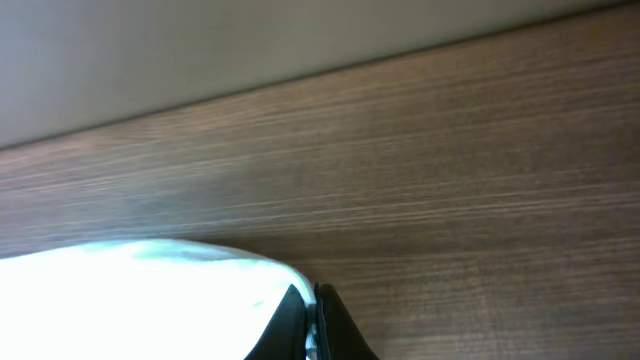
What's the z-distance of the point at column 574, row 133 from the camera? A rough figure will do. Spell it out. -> one hundred ninety-five millimetres
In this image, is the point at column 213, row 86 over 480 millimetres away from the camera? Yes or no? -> no
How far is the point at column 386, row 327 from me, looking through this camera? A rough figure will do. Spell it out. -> one hundred eighty-seven millimetres
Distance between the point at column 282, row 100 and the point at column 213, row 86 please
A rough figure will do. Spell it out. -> forty-eight millimetres
